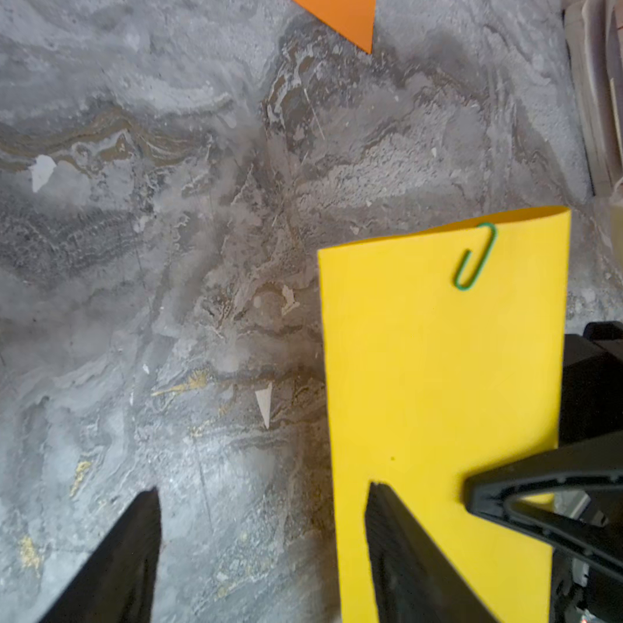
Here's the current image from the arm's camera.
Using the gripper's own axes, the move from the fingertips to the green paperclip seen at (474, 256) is 0.070m right, 0.036m up and 0.058m forward.
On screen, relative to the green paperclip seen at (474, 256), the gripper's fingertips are lower.
